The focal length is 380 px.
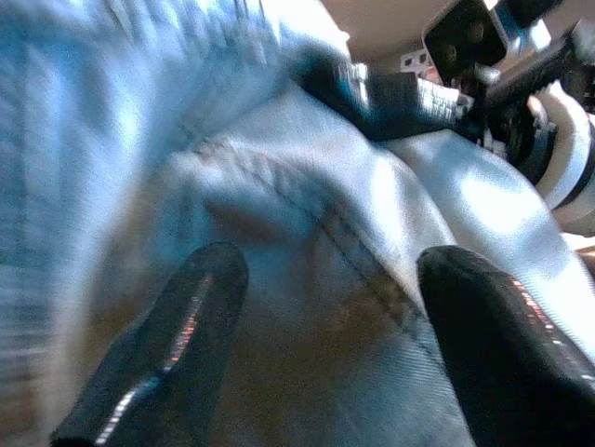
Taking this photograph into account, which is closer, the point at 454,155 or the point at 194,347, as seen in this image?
the point at 194,347

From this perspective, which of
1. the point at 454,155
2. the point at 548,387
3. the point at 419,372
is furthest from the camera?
the point at 454,155

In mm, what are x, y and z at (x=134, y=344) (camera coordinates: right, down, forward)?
(-27, 19, 61)

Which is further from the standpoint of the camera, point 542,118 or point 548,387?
point 542,118

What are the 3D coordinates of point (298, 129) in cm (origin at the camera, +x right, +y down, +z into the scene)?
(-0.1, -3.3, 13.6)

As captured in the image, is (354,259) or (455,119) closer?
(354,259)

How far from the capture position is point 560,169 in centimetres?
17.6

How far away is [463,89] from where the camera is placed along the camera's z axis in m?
0.172

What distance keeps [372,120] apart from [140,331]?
0.120 m

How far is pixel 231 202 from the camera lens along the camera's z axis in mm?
116

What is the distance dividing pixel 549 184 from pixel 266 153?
140 mm

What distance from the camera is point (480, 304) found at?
0.075 m

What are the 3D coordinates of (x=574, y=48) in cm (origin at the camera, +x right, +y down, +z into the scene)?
(10.4, -6.6, 14.3)

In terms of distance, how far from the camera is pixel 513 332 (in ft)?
0.212

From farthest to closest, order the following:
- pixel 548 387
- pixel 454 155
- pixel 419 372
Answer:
1. pixel 454 155
2. pixel 419 372
3. pixel 548 387

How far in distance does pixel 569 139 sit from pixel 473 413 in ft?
0.514

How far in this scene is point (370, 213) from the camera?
113mm

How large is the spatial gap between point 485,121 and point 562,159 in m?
0.045

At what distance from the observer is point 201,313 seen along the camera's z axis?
7.0cm

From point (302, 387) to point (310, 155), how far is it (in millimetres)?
70

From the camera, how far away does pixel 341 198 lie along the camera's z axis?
0.113 meters

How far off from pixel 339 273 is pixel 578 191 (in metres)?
0.149

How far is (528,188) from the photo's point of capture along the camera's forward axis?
0.488 feet
